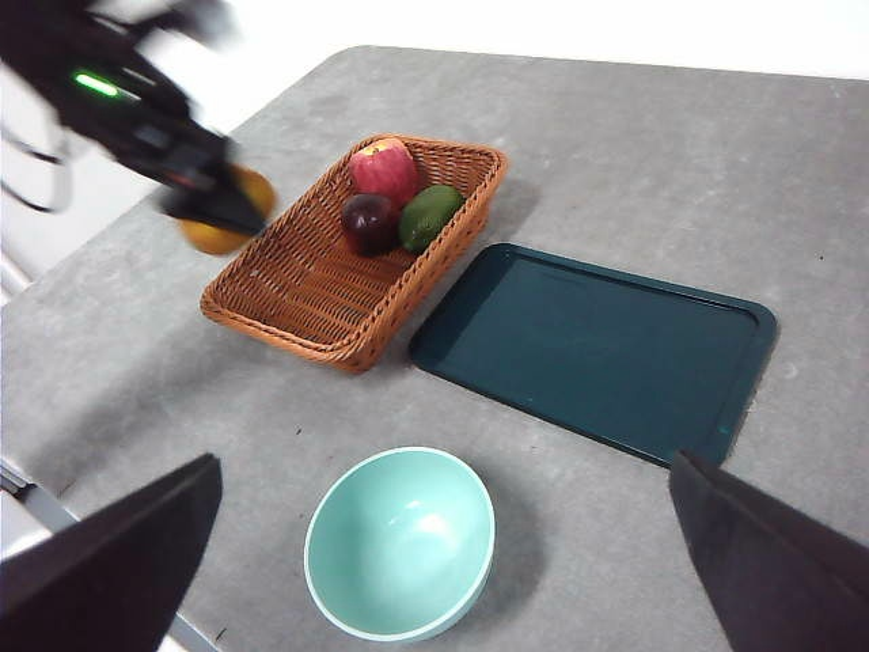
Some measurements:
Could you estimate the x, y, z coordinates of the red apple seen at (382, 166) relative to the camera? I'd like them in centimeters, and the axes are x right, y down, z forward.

-6.5, -16.2, 62.8

